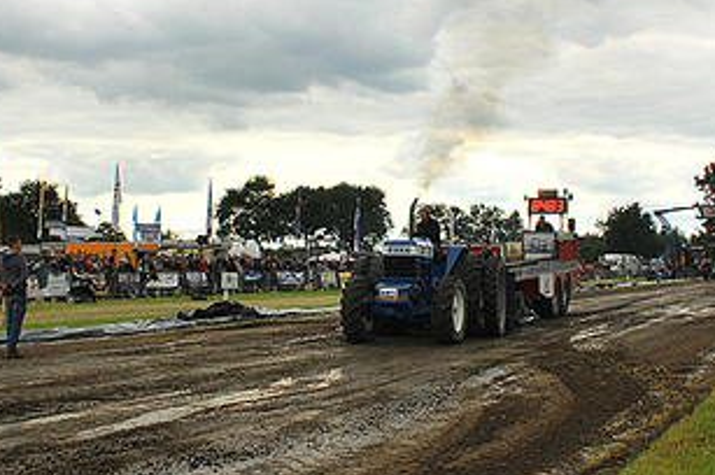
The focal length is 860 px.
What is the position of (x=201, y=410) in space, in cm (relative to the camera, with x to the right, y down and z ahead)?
(-153, 170, 851)

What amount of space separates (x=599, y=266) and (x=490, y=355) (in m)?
56.9

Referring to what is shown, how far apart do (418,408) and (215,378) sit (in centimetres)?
299

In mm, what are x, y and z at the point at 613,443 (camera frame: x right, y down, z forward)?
(2156, 1733, 7335)

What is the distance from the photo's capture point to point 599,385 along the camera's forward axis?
10.6 metres

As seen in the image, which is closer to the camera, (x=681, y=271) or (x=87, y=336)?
(x=87, y=336)

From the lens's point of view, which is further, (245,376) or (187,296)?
(187,296)

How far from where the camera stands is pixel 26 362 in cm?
1215

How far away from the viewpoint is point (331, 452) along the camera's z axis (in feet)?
22.6

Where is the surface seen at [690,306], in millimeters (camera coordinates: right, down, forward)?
(9927, 2046, 25847)

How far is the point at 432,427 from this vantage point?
7888 mm

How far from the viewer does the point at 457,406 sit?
29.5 feet

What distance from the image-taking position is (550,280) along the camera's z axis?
67.8 feet

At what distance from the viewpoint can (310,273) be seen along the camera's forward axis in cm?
3989

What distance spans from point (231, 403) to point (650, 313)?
1644cm

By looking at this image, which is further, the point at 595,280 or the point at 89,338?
the point at 595,280

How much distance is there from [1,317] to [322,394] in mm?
13264

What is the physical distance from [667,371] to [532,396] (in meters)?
3.19

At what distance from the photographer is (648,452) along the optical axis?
676 cm

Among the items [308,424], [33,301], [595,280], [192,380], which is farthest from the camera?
[595,280]

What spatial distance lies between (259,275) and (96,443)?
97.1 feet

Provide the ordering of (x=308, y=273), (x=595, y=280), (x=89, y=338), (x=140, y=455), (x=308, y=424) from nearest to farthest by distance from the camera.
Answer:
1. (x=140, y=455)
2. (x=308, y=424)
3. (x=89, y=338)
4. (x=308, y=273)
5. (x=595, y=280)

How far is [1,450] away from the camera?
265 inches
